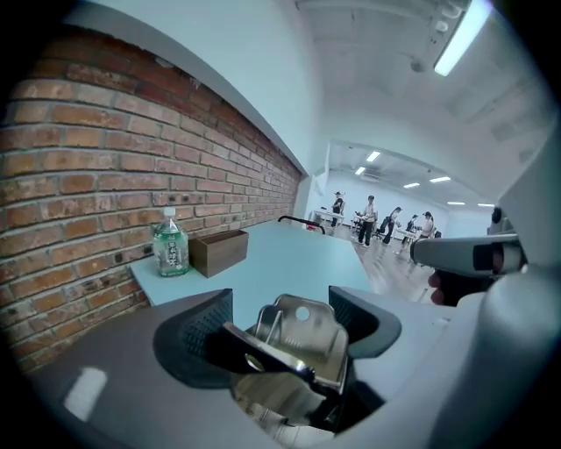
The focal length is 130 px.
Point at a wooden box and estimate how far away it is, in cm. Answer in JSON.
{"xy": [219, 253], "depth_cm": 37.1}
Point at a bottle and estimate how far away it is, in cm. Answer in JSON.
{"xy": [171, 247], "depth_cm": 28.5}
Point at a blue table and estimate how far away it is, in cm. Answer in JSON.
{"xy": [289, 253], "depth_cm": 64.3}
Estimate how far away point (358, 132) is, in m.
1.617
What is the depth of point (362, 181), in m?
5.326
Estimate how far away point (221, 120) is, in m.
0.477
